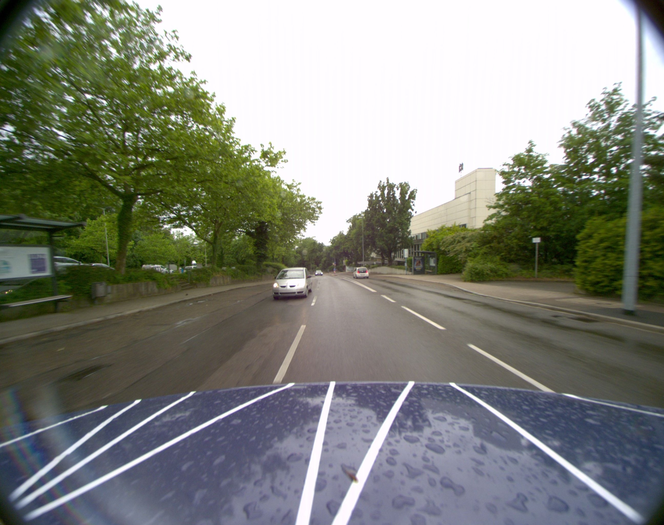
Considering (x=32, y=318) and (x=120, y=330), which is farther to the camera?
(x=32, y=318)

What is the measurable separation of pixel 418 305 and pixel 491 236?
39.8ft

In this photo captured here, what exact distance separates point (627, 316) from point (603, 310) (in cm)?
129

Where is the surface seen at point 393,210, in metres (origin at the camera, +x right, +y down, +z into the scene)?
(9.66, -8.67, 37.30)

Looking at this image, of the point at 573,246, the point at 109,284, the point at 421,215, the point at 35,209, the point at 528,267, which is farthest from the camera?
the point at 421,215

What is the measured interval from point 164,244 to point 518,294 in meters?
67.5

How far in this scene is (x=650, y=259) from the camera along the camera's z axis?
7065mm

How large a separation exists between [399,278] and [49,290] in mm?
25924

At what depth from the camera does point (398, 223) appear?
35.9 meters

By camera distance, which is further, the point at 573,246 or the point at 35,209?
the point at 573,246

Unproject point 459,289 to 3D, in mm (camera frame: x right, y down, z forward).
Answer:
(7403, 1437, 13689)

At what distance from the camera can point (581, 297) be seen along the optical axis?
9.21 m

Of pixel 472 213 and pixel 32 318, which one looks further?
pixel 472 213

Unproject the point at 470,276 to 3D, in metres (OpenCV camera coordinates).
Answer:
(9.81, 0.85, 16.63)

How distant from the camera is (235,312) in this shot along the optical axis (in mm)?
9016

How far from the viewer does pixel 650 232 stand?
7.22 meters

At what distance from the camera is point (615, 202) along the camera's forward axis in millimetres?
13702

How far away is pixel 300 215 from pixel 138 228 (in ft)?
44.3

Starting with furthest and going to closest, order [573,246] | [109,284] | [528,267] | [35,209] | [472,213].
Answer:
1. [472,213]
2. [528,267]
3. [573,246]
4. [35,209]
5. [109,284]

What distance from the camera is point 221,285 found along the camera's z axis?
63.3 ft

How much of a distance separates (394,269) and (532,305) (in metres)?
28.7

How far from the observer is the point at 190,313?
909 centimetres

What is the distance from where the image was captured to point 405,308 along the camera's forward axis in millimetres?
8619
